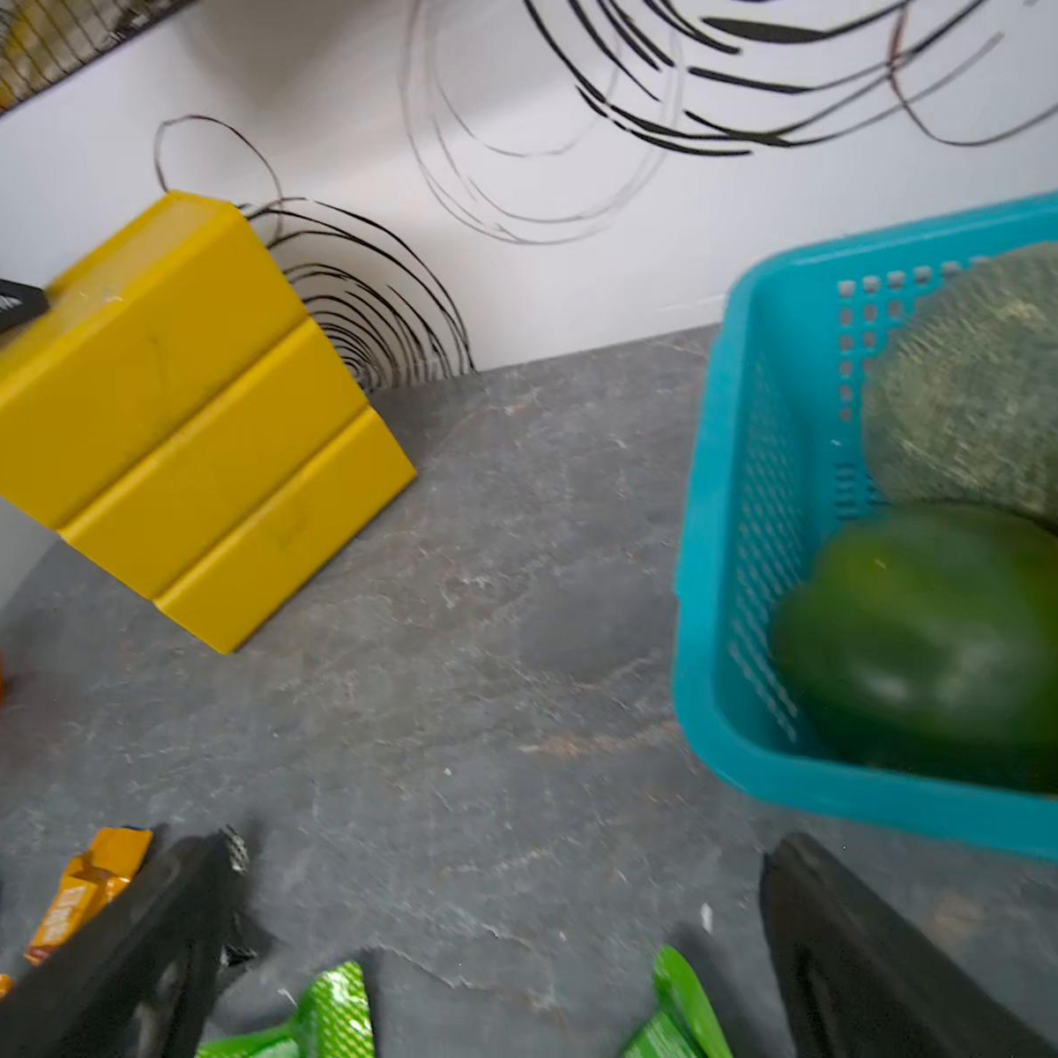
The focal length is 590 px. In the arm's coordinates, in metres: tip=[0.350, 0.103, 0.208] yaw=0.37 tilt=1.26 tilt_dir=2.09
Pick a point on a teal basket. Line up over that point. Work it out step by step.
Teal basket: pixel (820, 306)
Going straight down, the gripper lands at: (704, 1021)
Gap right in the image ≈ 0.133 m
Gap up in the image ≈ 0.264 m
Image right, in the arm's axes = (cos(yaw), sin(yaw)) = (cos(0.37), sin(0.37)) = (0.932, 0.362)
Image up, in the arm's axes = (-sin(yaw), cos(yaw)) = (-0.362, 0.932)
Move = gap right · image right + gap up · image up = 0.133 · (0.932, 0.362) + 0.264 · (-0.362, 0.932) = (0.028, 0.294) m
Target = tip + move = (0.350, 0.103) + (0.028, 0.294) = (0.378, 0.397) m
Length of the move = √(0.028² + 0.294²) = 0.295 m
Lined up to begin with (within 0.02 m)? 0.295 ≥ 0.02, so no
